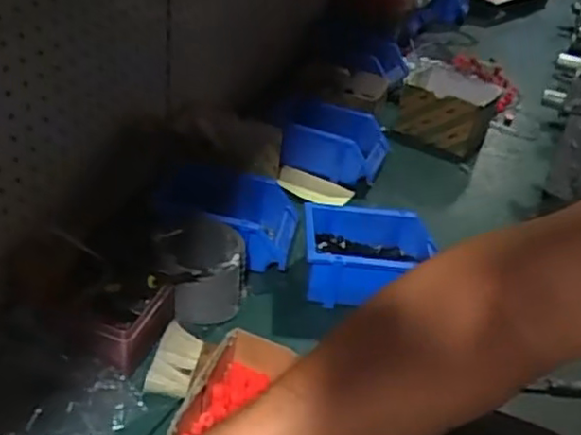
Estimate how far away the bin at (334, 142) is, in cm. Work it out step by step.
Opposite edges: (283, 128), (386, 155)
Real size ≈ 17.3 cm
Size in the image = √((386 - 283)² + (155 - 128)²) = 106 px
Focal length ≈ 640 px
Distance = focal length · real size / size in the image = 640 · 17.3 / 106 = 104.5 cm
